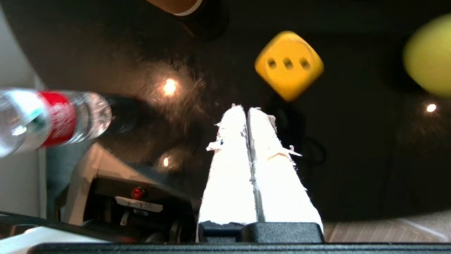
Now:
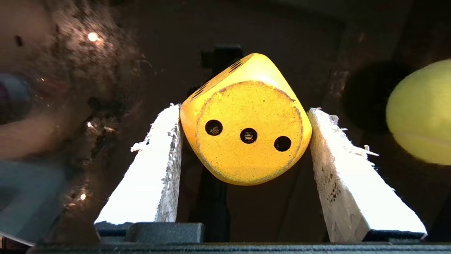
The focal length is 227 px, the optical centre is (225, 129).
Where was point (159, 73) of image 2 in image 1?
[247, 74]
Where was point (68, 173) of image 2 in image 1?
[193, 144]
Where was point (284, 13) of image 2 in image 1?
[325, 24]
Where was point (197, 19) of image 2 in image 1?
[269, 38]
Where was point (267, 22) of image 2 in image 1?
[315, 32]
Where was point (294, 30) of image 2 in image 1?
[334, 33]
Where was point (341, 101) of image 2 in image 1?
[378, 76]
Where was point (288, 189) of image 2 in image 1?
[346, 146]
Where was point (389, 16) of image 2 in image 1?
[406, 11]
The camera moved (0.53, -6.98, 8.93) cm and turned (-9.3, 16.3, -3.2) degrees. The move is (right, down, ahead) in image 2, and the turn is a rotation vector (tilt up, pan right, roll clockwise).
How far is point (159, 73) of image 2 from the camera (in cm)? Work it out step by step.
In image 1: (247, 74)
Lens distortion: small
With the camera's turn undone = (247, 74) rotated by (9.3, -16.3, 3.2) degrees = (186, 31)
Shift in y = 31 - 73 = -42 px
Pixels from centre = 31 - 129 = -98 px
Depth = (focal length * move down - pixels from centre * move ahead) / shift = (227 * (-6.98) - (-98) * 8.93) / (-42) = (-1584.46 - (-875.14)) / (-42) = -709.32 / (-42) = 16.9 cm
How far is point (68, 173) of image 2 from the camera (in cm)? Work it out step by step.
In image 1: (193, 144)
Lens distortion: small
With the camera's turn undone = (193, 144) rotated by (9.3, -16.3, 3.2) degrees = (122, 103)
Shift in y = 103 - 173 = -70 px
Pixels from centre = 103 - 129 = -26 px
Depth = (focal length * move down - pixels from centre * move ahead) / shift = (227 * (-6.98) - (-26) * 8.93) / (-70) = (-1584.46 - (-232.18)) / (-70) = -1352.28 / (-70) = 19.3 cm
